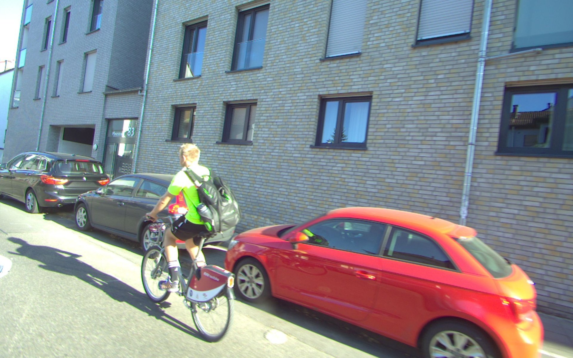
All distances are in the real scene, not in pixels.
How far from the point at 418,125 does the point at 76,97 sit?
16.2 meters

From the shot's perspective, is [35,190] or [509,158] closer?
[509,158]

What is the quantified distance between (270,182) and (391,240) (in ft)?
16.3

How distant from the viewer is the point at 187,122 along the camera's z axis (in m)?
11.2

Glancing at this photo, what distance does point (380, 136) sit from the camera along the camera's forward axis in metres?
6.41

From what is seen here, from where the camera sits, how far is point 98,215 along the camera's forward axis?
627 centimetres

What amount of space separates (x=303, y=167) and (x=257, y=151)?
1547 mm

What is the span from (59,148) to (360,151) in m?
18.1

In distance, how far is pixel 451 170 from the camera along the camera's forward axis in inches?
222

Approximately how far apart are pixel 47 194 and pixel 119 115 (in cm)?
598

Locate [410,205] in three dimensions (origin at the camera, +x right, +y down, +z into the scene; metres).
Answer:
(2.48, 0.36, 5.96)

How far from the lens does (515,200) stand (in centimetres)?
507

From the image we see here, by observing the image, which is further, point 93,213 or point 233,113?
point 233,113

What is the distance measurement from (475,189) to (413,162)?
3.90ft

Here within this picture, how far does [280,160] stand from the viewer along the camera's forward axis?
774 centimetres

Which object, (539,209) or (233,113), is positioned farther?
(233,113)

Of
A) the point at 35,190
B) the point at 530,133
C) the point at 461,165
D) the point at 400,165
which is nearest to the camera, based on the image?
the point at 461,165

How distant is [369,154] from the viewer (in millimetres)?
6494

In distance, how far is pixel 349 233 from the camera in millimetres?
3418

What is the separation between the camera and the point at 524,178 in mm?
5011

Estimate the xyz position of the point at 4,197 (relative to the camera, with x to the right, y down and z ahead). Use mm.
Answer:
(-9419, 349, 9774)

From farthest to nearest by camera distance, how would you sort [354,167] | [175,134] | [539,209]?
[175,134], [354,167], [539,209]

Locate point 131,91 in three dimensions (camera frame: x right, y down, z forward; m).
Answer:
(-6.29, -3.70, 11.88)
